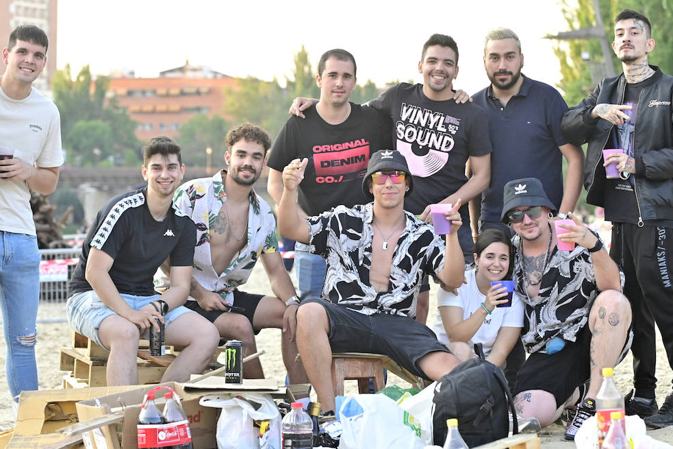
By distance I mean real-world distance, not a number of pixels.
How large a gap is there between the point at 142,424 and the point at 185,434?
22 cm

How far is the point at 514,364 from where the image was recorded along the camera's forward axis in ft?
21.3

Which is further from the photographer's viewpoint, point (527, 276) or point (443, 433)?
point (527, 276)

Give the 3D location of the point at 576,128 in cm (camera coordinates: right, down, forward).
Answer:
(162, -65, 671)

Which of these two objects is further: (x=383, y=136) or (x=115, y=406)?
(x=383, y=136)

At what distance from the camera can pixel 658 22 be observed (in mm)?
37378

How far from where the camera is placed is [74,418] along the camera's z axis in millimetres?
5685

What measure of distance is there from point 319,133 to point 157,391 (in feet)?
7.20

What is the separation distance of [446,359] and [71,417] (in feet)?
7.28

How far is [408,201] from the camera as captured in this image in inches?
269

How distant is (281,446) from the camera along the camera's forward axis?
5195 millimetres

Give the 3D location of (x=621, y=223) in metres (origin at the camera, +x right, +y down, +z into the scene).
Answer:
(1.91, 0.00, 6.67)

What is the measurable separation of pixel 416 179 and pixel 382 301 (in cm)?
118

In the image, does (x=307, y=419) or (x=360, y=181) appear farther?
(x=360, y=181)

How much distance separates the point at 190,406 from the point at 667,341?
10.4ft

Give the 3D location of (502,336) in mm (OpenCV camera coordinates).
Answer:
(1050, 705, 6253)

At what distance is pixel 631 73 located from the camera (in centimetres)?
672

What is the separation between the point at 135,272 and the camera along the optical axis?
6274 mm

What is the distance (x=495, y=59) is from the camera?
6895mm

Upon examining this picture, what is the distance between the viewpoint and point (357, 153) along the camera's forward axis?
6.78 metres

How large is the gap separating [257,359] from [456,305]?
4.60 feet

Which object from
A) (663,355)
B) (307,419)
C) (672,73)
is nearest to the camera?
(307,419)

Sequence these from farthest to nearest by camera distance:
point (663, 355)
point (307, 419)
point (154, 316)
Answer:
point (663, 355), point (154, 316), point (307, 419)
